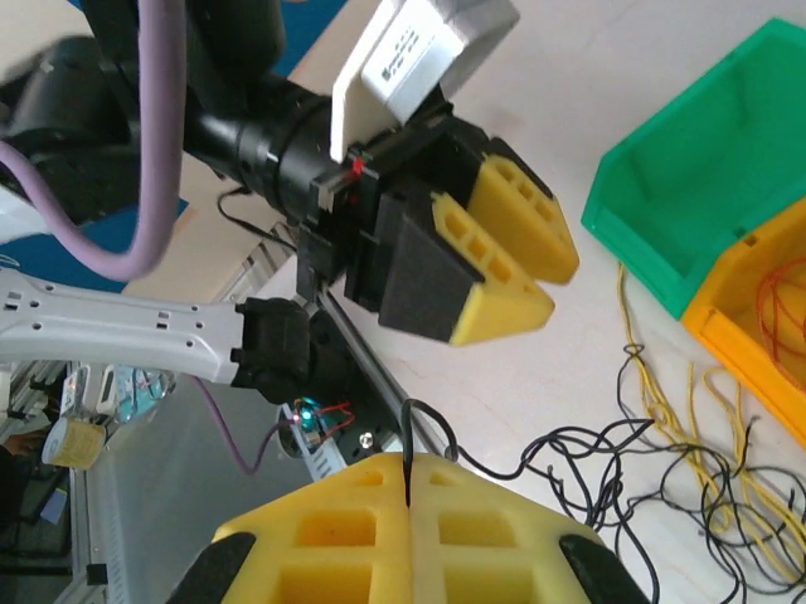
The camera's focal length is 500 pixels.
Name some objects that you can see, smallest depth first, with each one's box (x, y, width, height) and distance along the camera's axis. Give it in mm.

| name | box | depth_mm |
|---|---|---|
| yellow cable | [617, 264, 189, 319] | 304 |
| orange plastic bin | [681, 198, 125, 249] | 315 |
| green plastic bin | [582, 19, 224, 299] | 396 |

